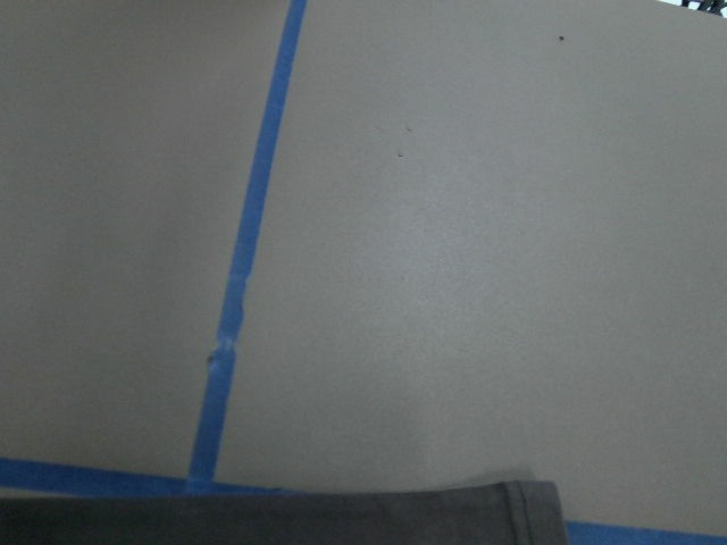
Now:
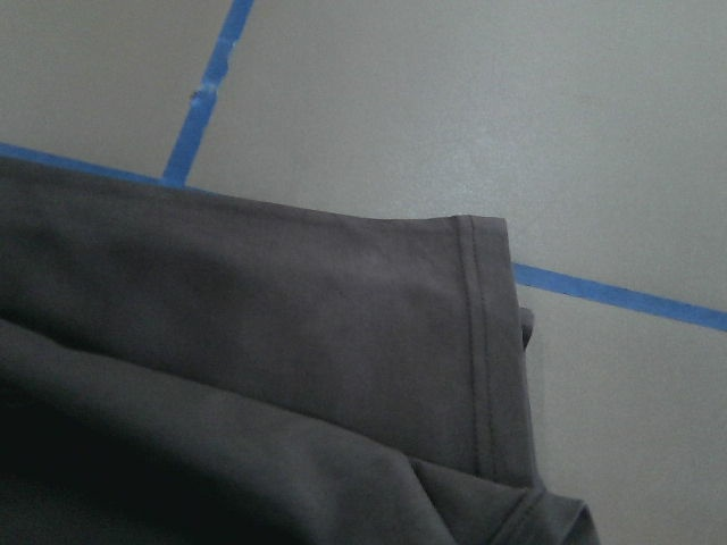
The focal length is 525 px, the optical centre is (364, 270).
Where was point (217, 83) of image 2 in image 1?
[234, 336]
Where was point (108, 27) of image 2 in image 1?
[110, 281]
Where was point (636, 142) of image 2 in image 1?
[668, 333]
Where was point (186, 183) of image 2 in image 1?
[215, 477]
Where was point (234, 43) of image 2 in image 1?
[247, 280]
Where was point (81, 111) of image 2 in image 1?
[91, 402]
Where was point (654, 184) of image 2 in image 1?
[692, 384]
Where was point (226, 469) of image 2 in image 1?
out of view
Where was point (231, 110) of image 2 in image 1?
[252, 371]
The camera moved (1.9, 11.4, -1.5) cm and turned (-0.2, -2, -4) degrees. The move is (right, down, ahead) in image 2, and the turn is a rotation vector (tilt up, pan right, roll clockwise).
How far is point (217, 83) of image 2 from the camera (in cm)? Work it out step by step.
Match in image 1: (234, 336)
Lens distortion: small
Corrected for the turn = (234, 336) rotated by (0.2, 2, 4) degrees = (249, 325)
Shift in y = 325 - 83 = 242 px
Pixels from centre = 325 - 270 = 55 px
Depth = (focal length * move down - pixels from centre * move ahead) / shift = (525 * 11.4 - 55 * (-1.5)) / 242 = (5985 - (-82.5)) / 242 = 6067.5 / 242 = 25.1 cm
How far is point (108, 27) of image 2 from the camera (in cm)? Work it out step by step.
Match in image 1: (110, 281)
Lens distortion: small
Corrected for the turn = (110, 281) rotated by (0.2, 2, 4) degrees = (132, 262)
Shift in y = 262 - 27 = 235 px
Pixels from centre = 262 - 270 = -8 px
Depth = (focal length * move down - pixels from centre * move ahead) / shift = (525 * 11.4 - (-8) * (-1.5)) / 235 = (5985 - 12) / 235 = 5973 / 235 = 25.4 cm
